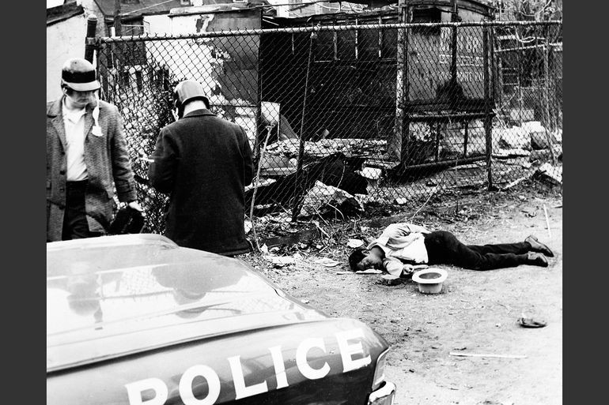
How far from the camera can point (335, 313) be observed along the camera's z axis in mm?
5570

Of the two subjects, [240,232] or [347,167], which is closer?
[240,232]

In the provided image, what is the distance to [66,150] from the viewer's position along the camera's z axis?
14.2ft

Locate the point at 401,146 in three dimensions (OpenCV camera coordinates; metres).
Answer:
(1.32, -0.77, 8.88)

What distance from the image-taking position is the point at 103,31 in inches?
562

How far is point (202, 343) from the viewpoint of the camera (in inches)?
72.5

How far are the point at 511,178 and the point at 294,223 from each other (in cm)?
422

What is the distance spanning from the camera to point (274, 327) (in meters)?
2.01

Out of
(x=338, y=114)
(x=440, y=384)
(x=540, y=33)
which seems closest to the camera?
(x=440, y=384)

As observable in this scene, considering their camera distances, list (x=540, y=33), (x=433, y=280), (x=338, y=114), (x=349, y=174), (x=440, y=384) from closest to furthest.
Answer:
(x=440, y=384) < (x=433, y=280) < (x=349, y=174) < (x=338, y=114) < (x=540, y=33)

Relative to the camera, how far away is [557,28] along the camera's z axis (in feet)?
38.2

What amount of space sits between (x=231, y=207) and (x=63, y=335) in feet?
8.53

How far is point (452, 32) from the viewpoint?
9.02 m

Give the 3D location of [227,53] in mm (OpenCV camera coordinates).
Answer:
(-1131, -2192, 9539)

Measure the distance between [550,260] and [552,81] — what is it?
5204mm

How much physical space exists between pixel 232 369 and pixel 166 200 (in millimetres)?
4758

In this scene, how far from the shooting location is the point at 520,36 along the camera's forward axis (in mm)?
13062

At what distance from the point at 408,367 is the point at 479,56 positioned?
6350 mm

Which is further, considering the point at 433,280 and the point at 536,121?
the point at 536,121

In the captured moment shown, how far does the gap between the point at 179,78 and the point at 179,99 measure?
386 cm

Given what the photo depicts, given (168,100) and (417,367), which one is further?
(168,100)

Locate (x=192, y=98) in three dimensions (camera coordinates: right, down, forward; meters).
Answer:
(-0.74, -0.69, 4.31)

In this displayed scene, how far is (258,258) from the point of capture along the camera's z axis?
22.5ft
